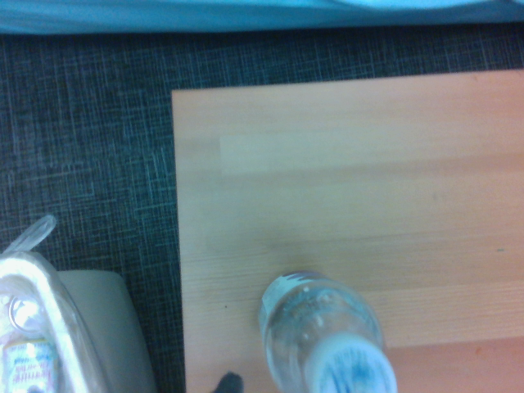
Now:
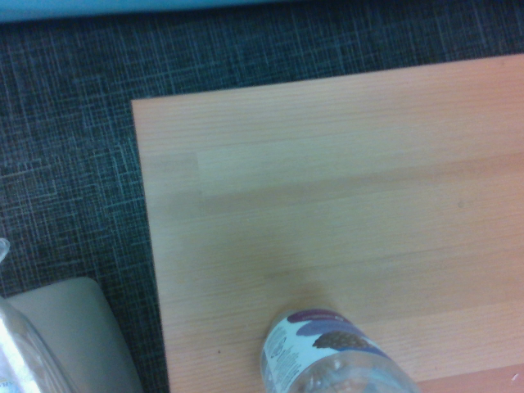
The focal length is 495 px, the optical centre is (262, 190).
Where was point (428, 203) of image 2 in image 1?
[407, 195]
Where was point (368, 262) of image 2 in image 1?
[354, 241]
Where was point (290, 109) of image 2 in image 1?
[296, 113]
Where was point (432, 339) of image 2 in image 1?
[407, 310]
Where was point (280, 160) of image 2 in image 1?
[286, 152]
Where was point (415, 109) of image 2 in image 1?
[398, 119]
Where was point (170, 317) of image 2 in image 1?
[188, 273]
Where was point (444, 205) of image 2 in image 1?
[421, 198]
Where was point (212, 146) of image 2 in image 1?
[232, 138]
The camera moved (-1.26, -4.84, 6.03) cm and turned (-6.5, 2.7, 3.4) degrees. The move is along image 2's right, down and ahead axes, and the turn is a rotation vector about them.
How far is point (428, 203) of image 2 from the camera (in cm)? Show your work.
In image 1: (407, 195)
Lens distortion: small
With the camera's turn undone = (407, 195) rotated by (6.5, -2.7, -3.4) degrees = (381, 131)
Disparity in y = 131 - 203 = -72 px
Pixels from centre = 131 - 190 = -59 px
Depth = (focal length × move down - pixels from centre × move ahead) / disparity = (495 × (-4.84) - (-59) × 6.03) / (-72) = (-2395.8 - (-355.77)) / (-72) = -2040.03 / (-72) = 28.3 cm
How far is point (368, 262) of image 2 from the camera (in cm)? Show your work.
In image 1: (354, 241)
Lens distortion: small
With the camera's turn undone = (354, 241) rotated by (6.5, -2.7, -3.4) degrees = (331, 180)
Disparity in y = 180 - 262 = -82 px
Pixels from centre = 180 - 190 = -10 px
Depth = (focal length × move down - pixels from centre × move ahead) / disparity = (495 × (-4.84) - (-10) × 6.03) / (-82) = (-2395.8 - (-60.3)) / (-82) = -2335.5 / (-82) = 28.5 cm
